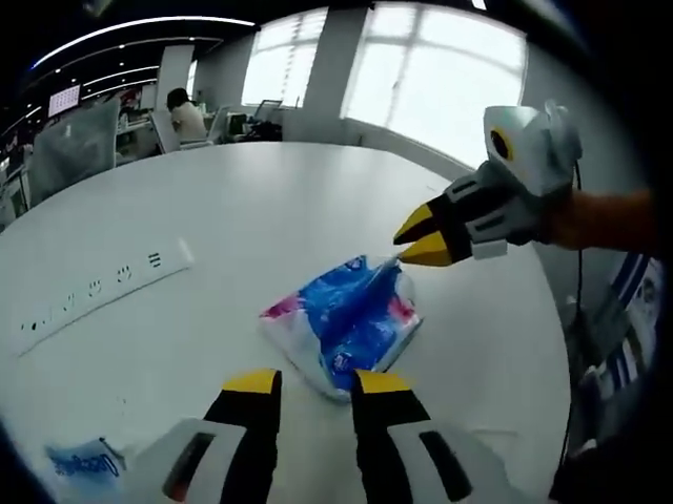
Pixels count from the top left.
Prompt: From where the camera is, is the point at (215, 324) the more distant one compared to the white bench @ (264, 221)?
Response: no

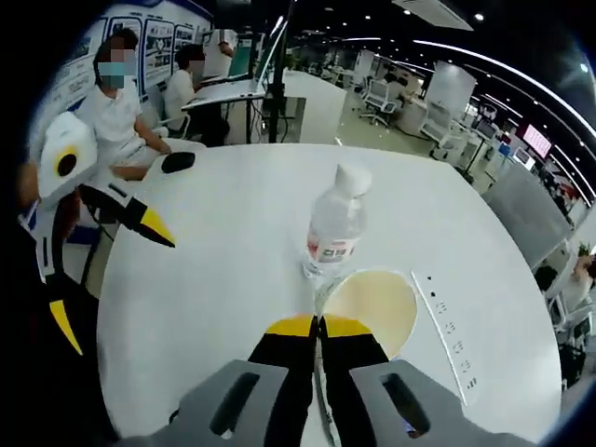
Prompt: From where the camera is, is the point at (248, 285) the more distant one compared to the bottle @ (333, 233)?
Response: yes

